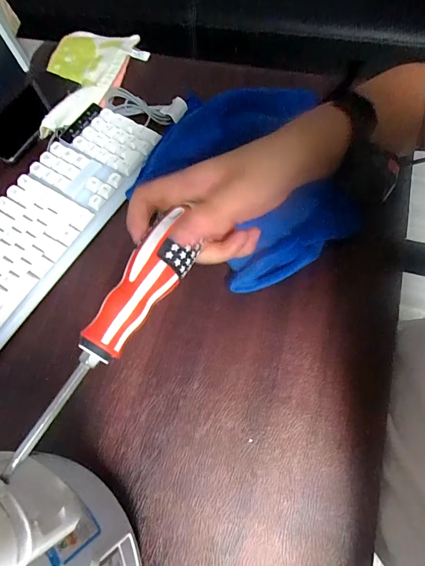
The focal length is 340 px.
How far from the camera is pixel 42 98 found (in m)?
0.592

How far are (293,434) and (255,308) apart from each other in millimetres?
126

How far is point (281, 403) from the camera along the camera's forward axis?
327 millimetres

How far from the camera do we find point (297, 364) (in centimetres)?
34.0

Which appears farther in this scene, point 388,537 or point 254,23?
point 254,23

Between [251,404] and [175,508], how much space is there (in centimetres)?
11.2

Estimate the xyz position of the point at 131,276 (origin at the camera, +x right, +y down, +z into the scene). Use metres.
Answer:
(-0.048, -0.004, 0.203)

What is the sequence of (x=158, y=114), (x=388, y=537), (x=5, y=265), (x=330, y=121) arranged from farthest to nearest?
(x=158, y=114) → (x=5, y=265) → (x=388, y=537) → (x=330, y=121)

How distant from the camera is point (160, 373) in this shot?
350 mm

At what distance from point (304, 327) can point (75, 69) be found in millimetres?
507

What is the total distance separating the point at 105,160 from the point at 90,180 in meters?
0.035

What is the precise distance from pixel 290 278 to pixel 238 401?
137 mm

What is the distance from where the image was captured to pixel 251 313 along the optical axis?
0.359 metres

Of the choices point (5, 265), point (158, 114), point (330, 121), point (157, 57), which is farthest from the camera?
point (157, 57)

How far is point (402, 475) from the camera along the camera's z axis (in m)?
0.273

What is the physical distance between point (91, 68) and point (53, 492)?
55.2cm

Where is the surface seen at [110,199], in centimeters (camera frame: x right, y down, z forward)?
(-12.6, -10.3, 41.6)

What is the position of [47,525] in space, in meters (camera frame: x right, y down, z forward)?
(-0.084, 0.124, 0.173)

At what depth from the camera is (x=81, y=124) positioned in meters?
0.455

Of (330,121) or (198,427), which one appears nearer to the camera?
(330,121)

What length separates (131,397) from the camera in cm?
34.5

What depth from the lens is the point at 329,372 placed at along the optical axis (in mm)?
335

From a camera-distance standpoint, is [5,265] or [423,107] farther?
[5,265]
